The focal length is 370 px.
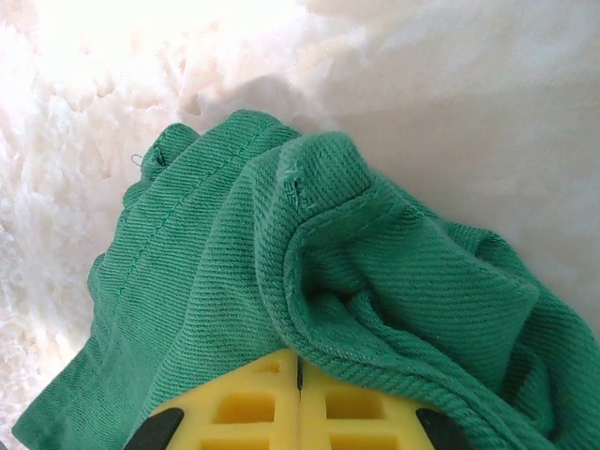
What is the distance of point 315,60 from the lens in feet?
0.397

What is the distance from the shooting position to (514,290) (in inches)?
3.05

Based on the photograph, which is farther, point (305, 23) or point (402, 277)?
point (305, 23)

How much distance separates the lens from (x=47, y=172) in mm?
262

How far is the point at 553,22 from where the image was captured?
8.4 cm

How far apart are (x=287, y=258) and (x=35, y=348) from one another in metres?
0.379

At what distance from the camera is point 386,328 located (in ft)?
0.266

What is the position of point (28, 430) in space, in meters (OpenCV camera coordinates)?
(-0.137, 0.102, 0.184)

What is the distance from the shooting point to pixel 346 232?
83 mm

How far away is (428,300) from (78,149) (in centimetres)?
23.1

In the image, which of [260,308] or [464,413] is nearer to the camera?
[464,413]

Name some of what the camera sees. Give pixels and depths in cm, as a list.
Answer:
- pants (375, 281): 8.5 cm

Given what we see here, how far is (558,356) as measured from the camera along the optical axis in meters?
0.085

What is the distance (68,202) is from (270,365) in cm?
23.0

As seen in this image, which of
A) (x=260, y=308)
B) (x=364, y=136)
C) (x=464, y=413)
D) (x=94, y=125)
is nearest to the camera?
(x=464, y=413)

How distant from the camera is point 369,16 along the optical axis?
0.355 ft

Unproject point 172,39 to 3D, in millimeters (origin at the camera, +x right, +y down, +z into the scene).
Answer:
(-56, -83, 160)
